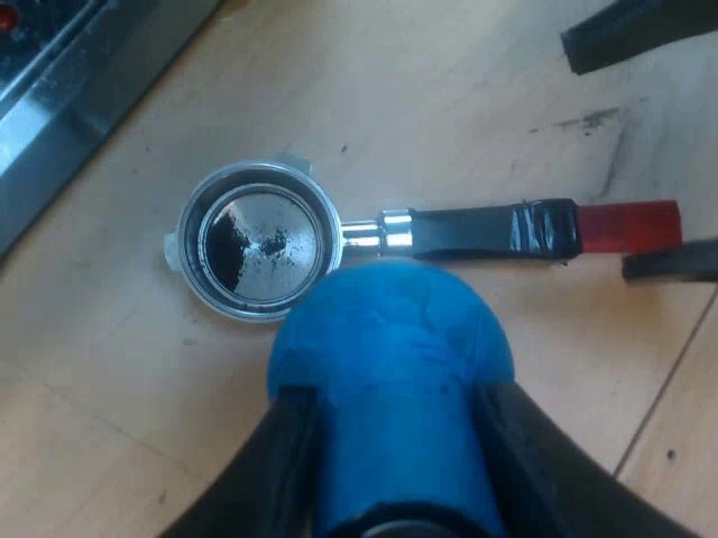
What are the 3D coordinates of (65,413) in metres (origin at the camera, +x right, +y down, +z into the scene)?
(-0.116, 0.049, 0.262)

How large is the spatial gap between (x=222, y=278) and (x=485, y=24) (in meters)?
0.181

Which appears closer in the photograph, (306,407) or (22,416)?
(306,407)

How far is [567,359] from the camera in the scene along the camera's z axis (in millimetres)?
302

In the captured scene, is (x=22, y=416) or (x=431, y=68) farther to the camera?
(x=431, y=68)

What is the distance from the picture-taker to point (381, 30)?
0.322 m

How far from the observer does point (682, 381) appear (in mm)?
310

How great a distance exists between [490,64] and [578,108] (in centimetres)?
4.7

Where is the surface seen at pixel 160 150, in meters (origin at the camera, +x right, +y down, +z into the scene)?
(-0.088, -0.058, 0.291)

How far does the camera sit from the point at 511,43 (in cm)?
33.3

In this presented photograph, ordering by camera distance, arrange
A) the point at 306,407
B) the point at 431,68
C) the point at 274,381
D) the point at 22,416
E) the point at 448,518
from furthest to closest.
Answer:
the point at 431,68
the point at 22,416
the point at 274,381
the point at 306,407
the point at 448,518

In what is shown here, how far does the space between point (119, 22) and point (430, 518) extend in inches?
8.92

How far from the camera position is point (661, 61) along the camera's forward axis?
345 millimetres

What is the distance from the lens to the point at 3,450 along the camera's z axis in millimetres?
256

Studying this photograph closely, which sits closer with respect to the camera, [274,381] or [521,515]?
[521,515]

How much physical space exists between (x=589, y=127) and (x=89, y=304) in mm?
240

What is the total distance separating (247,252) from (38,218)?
86 millimetres

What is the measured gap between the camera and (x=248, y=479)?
3.44 inches

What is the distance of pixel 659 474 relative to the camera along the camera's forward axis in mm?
299

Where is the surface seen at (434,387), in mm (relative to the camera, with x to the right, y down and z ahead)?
(10, 16, 106)

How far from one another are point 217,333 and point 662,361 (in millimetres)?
198

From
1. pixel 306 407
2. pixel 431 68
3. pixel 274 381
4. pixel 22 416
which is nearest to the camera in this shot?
pixel 306 407

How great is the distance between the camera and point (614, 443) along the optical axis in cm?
29.7
